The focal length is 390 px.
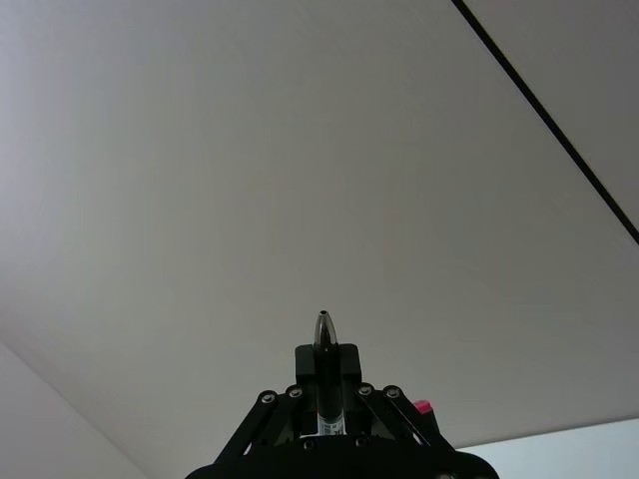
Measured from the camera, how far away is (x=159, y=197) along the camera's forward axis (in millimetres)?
393

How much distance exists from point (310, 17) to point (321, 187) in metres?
0.120

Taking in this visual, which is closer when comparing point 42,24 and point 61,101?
point 42,24

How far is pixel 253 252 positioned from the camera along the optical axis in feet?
1.258

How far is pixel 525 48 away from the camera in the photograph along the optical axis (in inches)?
8.57

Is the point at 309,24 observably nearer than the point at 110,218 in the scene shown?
Yes

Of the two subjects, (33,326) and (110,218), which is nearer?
(110,218)

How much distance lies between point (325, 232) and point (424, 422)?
22.0 cm

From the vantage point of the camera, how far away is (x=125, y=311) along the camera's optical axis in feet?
1.732

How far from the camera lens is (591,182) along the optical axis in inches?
9.34

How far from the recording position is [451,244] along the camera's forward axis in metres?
0.295

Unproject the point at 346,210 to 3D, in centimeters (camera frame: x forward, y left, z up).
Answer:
(31.7, -2.4, 2.4)

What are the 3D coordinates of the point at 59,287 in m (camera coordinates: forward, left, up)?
(0.564, 0.373, -0.069)

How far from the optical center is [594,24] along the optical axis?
0.201 m

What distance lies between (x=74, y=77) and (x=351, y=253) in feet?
0.989

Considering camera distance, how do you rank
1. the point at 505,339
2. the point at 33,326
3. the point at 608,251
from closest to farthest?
the point at 608,251, the point at 505,339, the point at 33,326

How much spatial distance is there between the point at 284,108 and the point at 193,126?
90mm

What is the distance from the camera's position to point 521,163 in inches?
9.77

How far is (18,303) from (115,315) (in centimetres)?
24.6

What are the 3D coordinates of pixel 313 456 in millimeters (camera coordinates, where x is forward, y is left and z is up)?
(106, 1, -59)

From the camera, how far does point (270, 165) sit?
0.325m

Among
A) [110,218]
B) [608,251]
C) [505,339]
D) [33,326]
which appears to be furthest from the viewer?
[33,326]

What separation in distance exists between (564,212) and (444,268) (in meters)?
0.091
